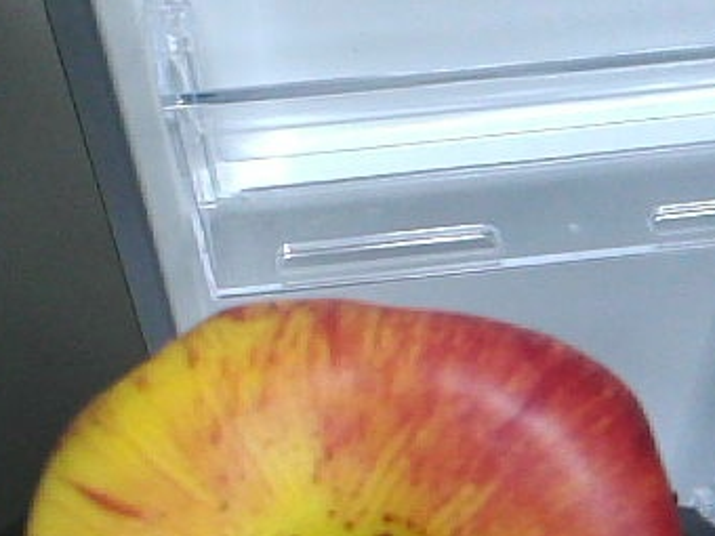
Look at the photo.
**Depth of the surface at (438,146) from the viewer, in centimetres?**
41.4 cm.

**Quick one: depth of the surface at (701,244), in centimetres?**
37.9 cm.

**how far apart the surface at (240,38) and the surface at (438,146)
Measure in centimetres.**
8.7 cm.

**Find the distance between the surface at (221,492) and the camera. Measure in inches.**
3.5 in.

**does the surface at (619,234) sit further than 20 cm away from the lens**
Yes.

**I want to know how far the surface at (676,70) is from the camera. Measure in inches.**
16.5 in.

